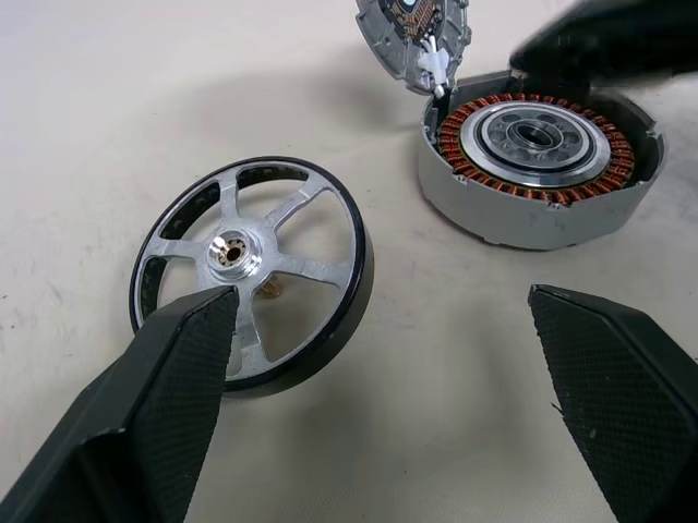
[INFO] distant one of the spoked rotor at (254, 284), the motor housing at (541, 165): The motor housing.
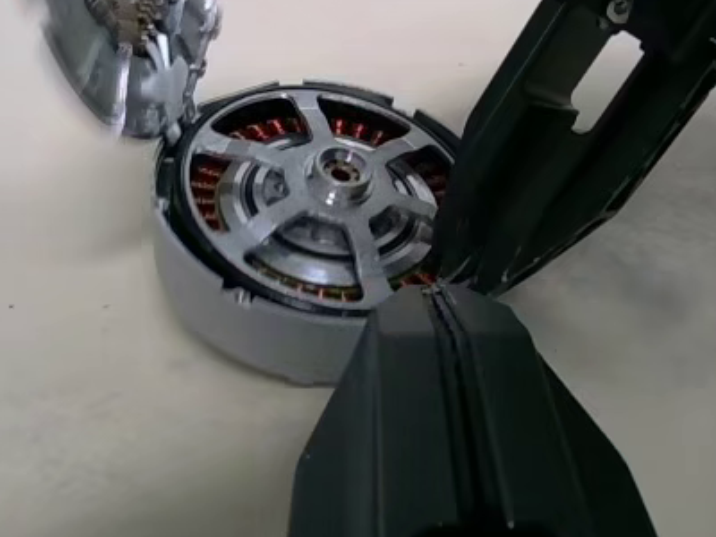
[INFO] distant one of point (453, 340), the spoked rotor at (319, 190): The spoked rotor at (319, 190).
